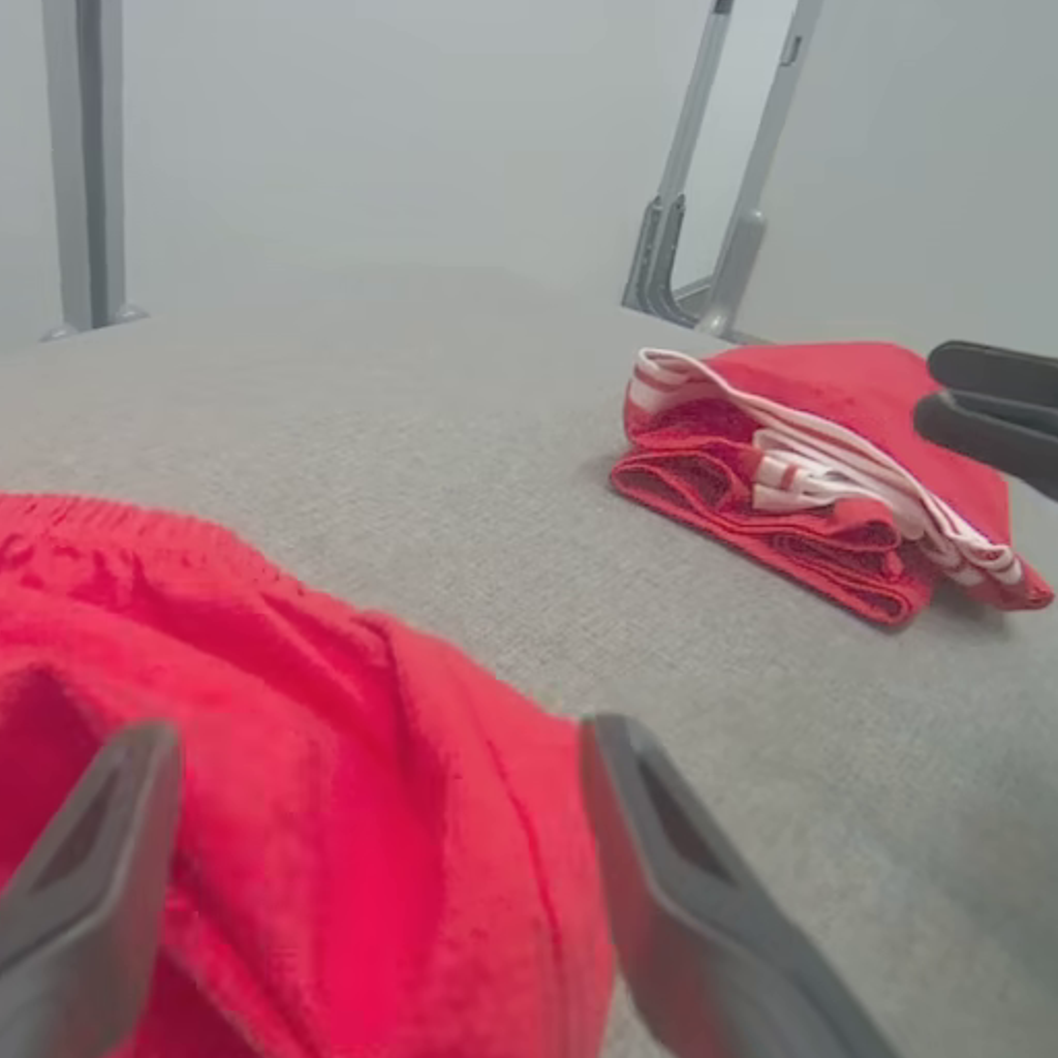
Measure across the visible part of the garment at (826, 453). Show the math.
Real span ≈ 14.7 cm
Opposite edges: (639, 358), (1011, 547)
Span in pixels = √((1011 - 639)² + (547 - 358)²) = 417 px
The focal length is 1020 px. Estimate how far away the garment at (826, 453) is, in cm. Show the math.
Depth = focal length · real span / span in pixels = 1020 · 14.7 / 417 = 36.0 cm
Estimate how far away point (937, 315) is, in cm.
124.4
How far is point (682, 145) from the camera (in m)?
1.394
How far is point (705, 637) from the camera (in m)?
0.318
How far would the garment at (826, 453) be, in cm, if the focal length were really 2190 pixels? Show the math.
Depth = focal length · real span / span in pixels = 2190 · 14.7 / 417 = 77.2 cm
